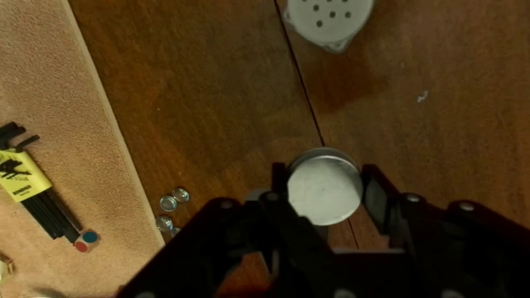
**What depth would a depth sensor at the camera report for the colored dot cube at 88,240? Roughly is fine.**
0.36 metres

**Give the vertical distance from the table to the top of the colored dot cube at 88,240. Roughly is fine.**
0.02 metres

